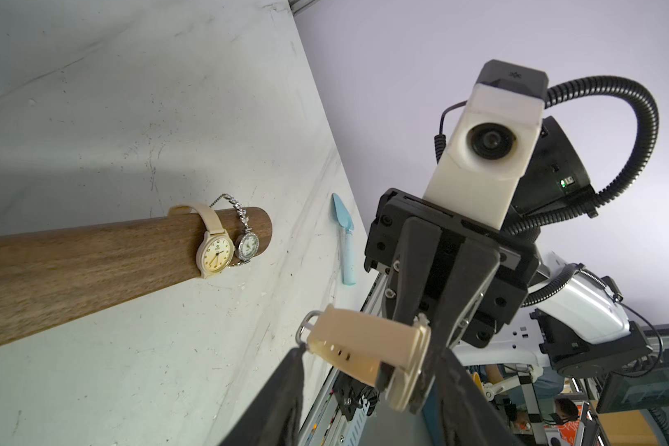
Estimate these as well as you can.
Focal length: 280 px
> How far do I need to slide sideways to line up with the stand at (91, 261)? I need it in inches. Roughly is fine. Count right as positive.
-7
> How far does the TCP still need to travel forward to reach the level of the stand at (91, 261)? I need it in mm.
71
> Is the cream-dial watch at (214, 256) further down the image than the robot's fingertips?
No
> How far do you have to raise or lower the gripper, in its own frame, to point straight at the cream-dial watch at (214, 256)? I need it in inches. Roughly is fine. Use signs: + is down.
2
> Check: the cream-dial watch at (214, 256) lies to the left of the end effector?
Yes
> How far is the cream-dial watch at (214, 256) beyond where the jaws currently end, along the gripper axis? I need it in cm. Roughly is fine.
13
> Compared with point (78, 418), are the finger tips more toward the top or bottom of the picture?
Top
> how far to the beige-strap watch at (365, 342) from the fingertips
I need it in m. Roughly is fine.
0.01
